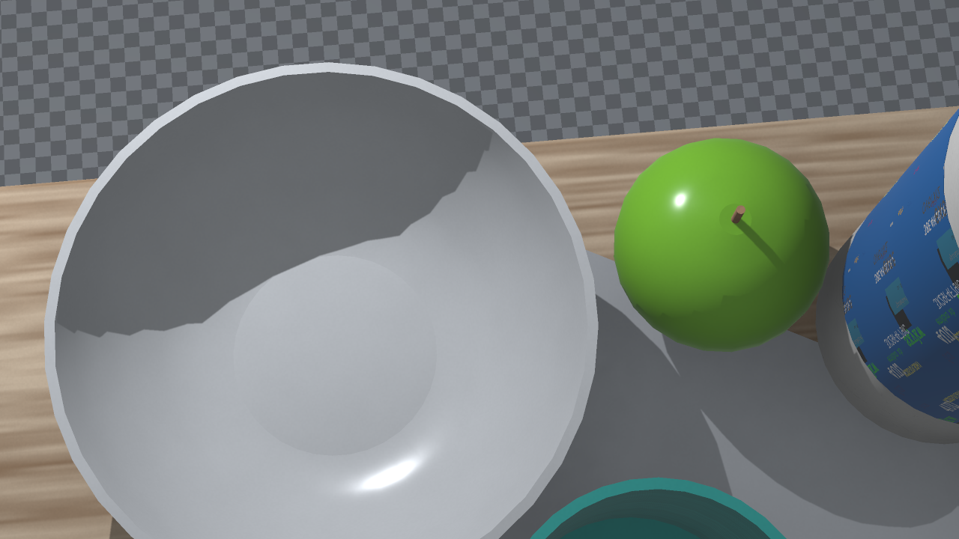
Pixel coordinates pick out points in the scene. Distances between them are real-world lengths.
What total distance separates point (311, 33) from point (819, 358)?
1.055 metres

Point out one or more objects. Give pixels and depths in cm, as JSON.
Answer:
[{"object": "bowl", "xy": [321, 317], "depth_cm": 52.3}]

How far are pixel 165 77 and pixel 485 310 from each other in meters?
1.047

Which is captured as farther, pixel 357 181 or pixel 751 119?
pixel 751 119

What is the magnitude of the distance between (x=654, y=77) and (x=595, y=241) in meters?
0.994

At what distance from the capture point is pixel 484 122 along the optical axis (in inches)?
19.24

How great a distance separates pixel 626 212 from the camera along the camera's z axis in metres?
0.493

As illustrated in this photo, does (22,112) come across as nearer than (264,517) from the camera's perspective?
No

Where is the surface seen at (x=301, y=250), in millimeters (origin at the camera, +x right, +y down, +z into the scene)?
(-56, -6, 528)

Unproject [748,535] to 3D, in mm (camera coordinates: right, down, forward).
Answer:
(72, 71, 448)

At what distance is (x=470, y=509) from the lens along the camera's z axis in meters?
0.486

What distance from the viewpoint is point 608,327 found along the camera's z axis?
526mm

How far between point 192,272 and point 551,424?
0.406 feet

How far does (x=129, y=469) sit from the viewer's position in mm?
484

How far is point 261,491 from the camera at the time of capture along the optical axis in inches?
19.88

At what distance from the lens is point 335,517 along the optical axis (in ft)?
1.643

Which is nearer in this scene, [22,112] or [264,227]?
[264,227]

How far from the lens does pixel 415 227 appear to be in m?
0.525
